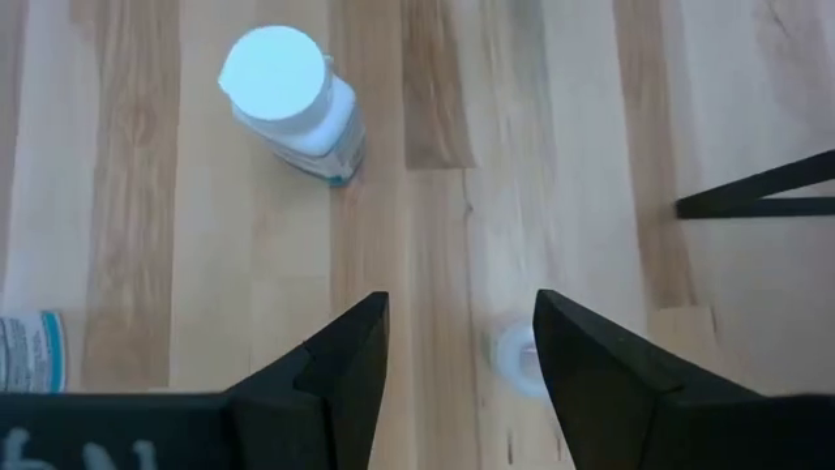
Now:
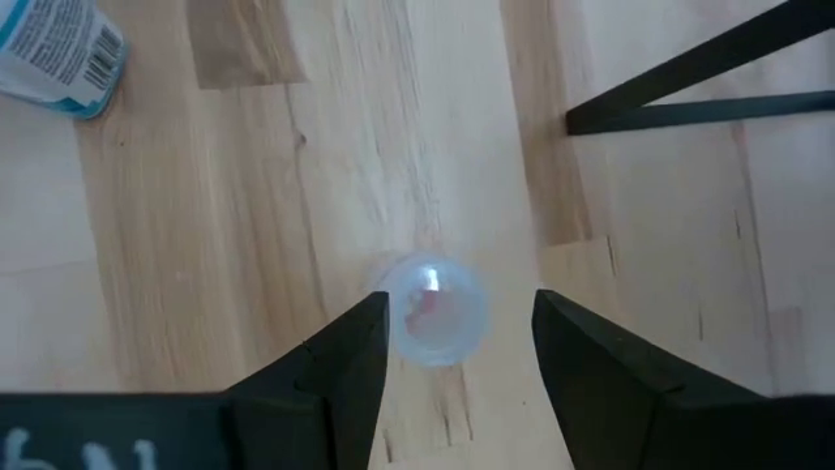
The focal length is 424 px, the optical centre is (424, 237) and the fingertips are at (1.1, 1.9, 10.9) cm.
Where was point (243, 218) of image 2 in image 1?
[424, 260]
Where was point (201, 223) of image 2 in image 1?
[396, 260]
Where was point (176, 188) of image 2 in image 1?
[384, 235]
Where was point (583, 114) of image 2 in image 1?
[693, 203]
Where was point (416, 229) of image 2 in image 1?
[547, 281]
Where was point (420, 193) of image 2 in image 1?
[552, 254]
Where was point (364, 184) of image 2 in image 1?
[511, 244]
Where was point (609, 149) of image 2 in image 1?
[717, 233]
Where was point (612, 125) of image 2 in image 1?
[720, 213]
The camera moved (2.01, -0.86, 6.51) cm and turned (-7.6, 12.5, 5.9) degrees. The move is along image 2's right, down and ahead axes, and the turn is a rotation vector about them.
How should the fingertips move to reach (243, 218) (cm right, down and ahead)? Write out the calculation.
Match in image 1: (424, 260)
Lens distortion: small
Corrected for the turn = (424, 260) rotated by (7.6, -12.5, -5.9) degrees = (329, 208)
Shift in x = 329 - 243 = 86 px
Pixels from centre = 329 - 424 = -95 px
Depth = (focal length × move right - pixels from centre × move ahead) / shift = (424 × 2.01 - (-95) × 6.51) / 86 = (852.24 - (-618.45)) / 86 = 1470.69 / 86 = 17.1 cm
Right of the camera = (x - centre x) × depth / focal length = (243 - 424) × 17.1 / 424 = -7.3 cm
Down from the camera = (y - centre y) × depth / focal length = (218 - 237) × 17.1 / 424 = -0.8 cm
From the fingertips = (right, down, depth) - fingertips = (-7.3, -0.8, 17.1) - (1.1, 1.9, 10.9) = (-8.4, -2.7, 6.2) cm
Is that point where the fingertips would close? no
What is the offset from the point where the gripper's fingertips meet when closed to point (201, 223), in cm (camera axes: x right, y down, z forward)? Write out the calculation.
Match in image 1: (396, 260)
Lens distortion: small
Corrected for the turn = (396, 260) rotated by (7.6, -12.5, -5.9) degrees = (300, 211)
Shift in x = 300 - 201 = 99 px
Pixels from centre = 300 - 424 = -124 px
Depth = (focal length × move right - pixels from centre × move ahead) / shift = (424 × 2.01 - (-124) × 6.51) / 99 = (852.24 - (-807.24)) / 99 = 1659.48 / 99 = 16.8 cm
Right of the camera = (x - centre x) × depth / focal length = (201 - 424) × 16.8 / 424 = -8.8 cm
Down from the camera = (y - centre y) × depth / focal length = (223 - 237) × 16.8 / 424 = -0.6 cm
From the fingertips = (right, down, depth) - fingertips = (-8.8, -0.6, 16.8) - (1.1, 1.9, 10.9) = (-9.9, -2.5, 5.9) cm
Is that point where the fingertips would close? no
